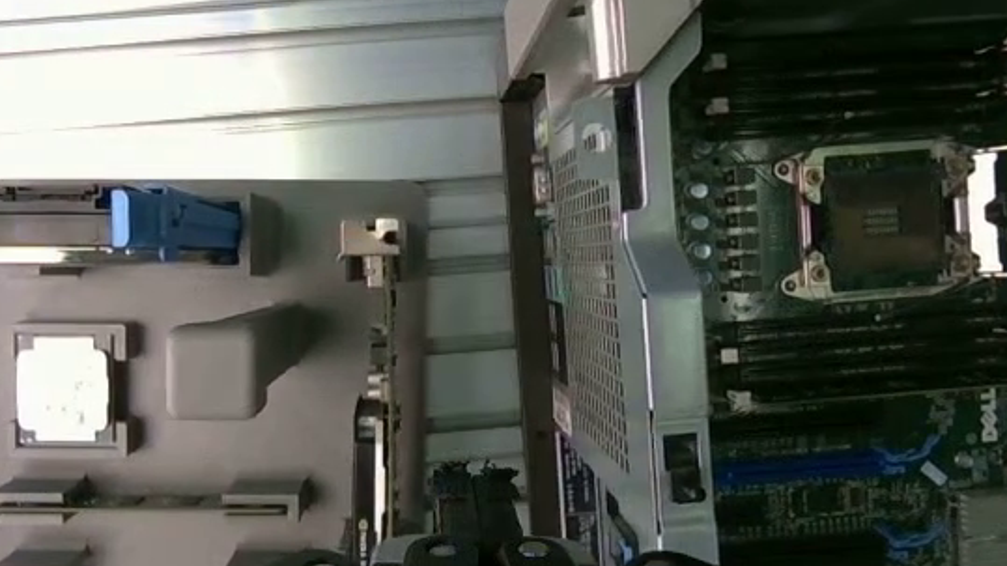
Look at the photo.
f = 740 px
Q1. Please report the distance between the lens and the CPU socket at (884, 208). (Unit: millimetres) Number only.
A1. 353

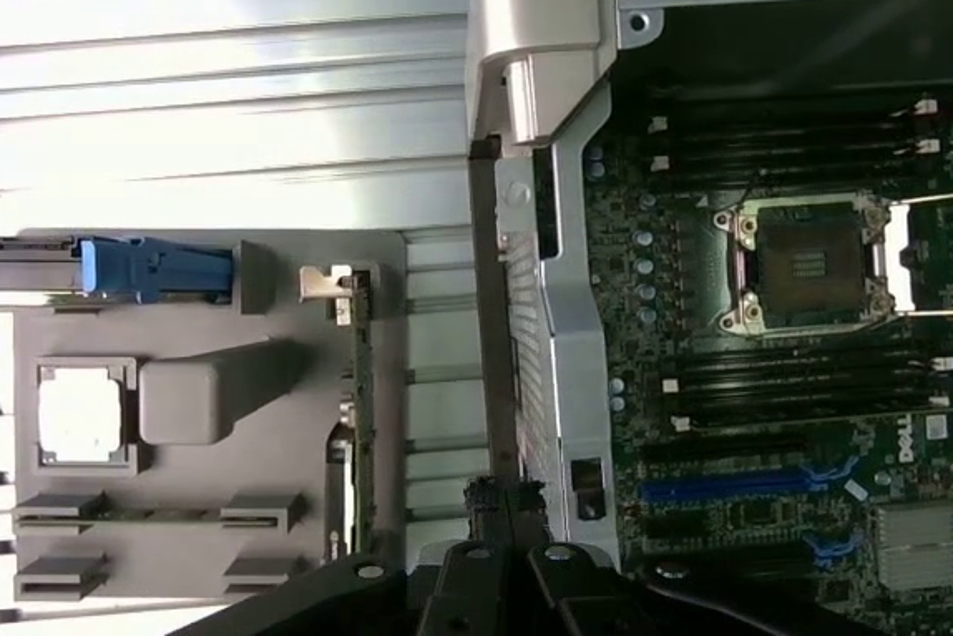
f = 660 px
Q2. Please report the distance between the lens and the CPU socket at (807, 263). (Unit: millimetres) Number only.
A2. 352

